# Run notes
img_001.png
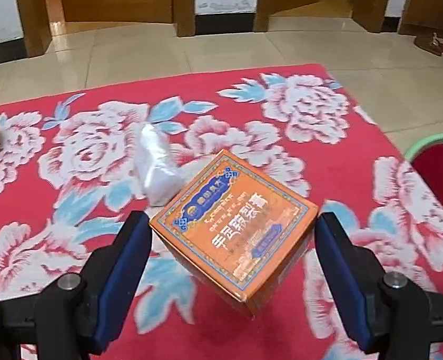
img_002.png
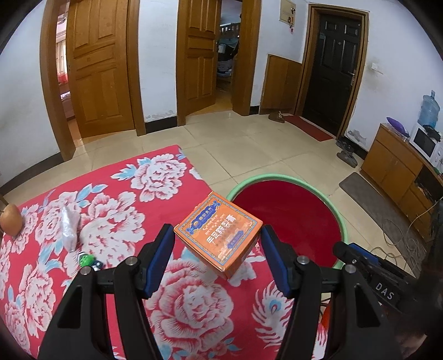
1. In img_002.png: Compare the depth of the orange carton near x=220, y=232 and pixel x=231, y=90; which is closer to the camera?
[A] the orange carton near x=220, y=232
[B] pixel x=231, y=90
A
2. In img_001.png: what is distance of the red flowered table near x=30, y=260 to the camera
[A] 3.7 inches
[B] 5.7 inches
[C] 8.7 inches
C
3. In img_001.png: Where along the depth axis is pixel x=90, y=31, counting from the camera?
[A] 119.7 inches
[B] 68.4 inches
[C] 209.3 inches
B
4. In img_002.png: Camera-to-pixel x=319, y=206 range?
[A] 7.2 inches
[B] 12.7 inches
B
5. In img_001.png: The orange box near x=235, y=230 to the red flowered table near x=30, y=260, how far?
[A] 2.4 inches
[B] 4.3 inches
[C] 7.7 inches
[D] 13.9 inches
C
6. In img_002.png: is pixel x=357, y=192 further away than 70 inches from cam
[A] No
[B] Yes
A
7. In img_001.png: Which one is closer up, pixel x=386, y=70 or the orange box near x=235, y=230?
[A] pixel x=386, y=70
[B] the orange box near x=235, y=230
B
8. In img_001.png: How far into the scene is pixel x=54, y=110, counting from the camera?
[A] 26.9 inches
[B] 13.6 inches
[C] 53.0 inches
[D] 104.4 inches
B
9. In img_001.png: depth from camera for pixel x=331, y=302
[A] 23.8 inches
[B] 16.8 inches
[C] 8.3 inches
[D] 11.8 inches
C
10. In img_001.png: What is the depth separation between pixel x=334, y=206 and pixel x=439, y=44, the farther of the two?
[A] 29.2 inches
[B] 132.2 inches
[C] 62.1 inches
C
